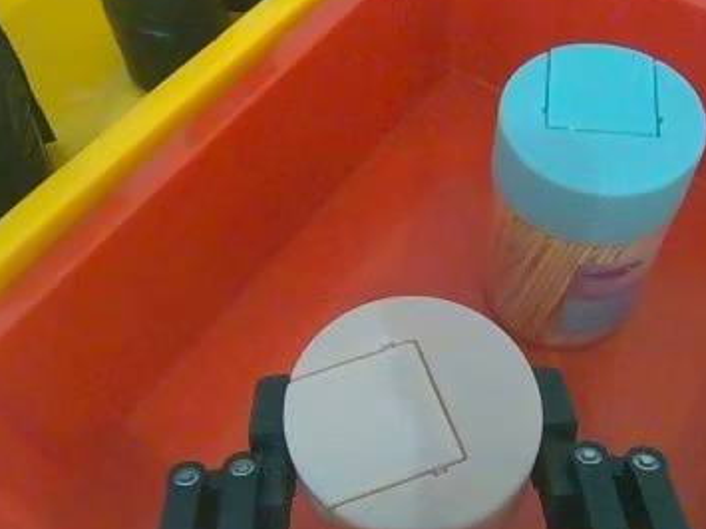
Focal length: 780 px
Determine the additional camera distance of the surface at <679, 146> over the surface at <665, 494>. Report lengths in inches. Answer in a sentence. The surface at <679, 146> is farther from the camera than the surface at <665, 494> by 1.5 inches.
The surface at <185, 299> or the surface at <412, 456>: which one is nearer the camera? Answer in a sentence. Between the surface at <412, 456> and the surface at <185, 299>, the nearer to the camera turns out to be the surface at <412, 456>.
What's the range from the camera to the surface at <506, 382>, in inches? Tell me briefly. The surface at <506, 382> sits 6.0 inches from the camera.
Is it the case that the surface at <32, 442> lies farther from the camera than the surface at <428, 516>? Yep.
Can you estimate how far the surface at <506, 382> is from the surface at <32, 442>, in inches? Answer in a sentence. The 3D distance between the surface at <32, 442> and the surface at <506, 382> comes to 4.9 inches.
